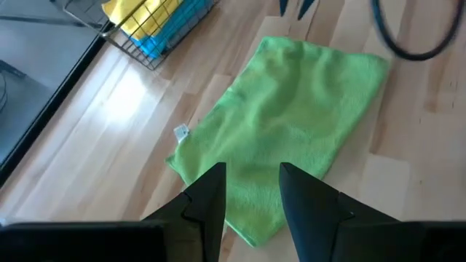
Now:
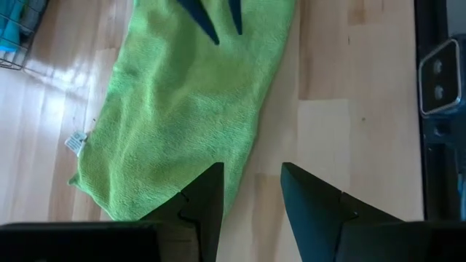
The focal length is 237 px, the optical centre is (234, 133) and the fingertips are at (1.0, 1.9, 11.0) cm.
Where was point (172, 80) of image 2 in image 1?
[273, 109]
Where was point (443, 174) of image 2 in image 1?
out of view
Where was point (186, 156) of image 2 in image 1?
[270, 165]
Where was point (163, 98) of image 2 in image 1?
[264, 119]
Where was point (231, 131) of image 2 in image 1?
[312, 157]
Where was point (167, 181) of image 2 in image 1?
[249, 179]
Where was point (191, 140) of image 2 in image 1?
[277, 155]
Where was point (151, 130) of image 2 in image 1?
[248, 139]
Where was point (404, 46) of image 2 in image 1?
out of view
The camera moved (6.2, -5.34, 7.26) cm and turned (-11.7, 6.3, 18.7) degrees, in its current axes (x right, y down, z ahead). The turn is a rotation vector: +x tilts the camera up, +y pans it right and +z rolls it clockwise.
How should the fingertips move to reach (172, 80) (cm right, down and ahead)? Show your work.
Same point in image 1: (273, 109)
Lens distortion: small
Without the rotation = (273, 109) rotated by (11.7, -6.3, -18.7) degrees = (230, 52)
Parallax in x = 230 - 172 = 58 px
Pixels from centre = 230 - 234 = -4 px
Depth = (focal length * move right - pixels from centre * move ahead) / parallax = (237 * 6.2 - (-4) * 7.26) / 58 = (1469.4 - (-29.04)) / 58 = 1498.44 / 58 = 25.8 cm
Right of the camera = (x - centre x) * depth / focal length = (172 - 234) * 25.8 / 237 = -6.7 cm
Down from the camera = (y - centre y) * depth / focal length = (80 - 133) * 25.8 / 237 = -5.8 cm
Offset = (right, down, depth) - fingertips = (-6.7, -5.8, 25.8) - (1.0, 1.9, 11.0) = (-7.7, -7.7, 14.8) cm
If I closed now, would that point be between the fingertips? no
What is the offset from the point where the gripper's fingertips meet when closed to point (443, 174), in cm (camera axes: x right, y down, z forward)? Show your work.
Same point in image 1: out of view, so can't triangulate
Estimated depth ≈ 17.7 cm
Right of the camera ≈ 15.9 cm
Down from the camera ≈ 3.1 cm
Offset = (right, down, depth) - fingertips = (15.9, 3.1, 17.7) - (1.0, 1.9, 11.0) = (14.9, 1.2, 6.7) cm
If I closed now, would that point be between the fingertips? no
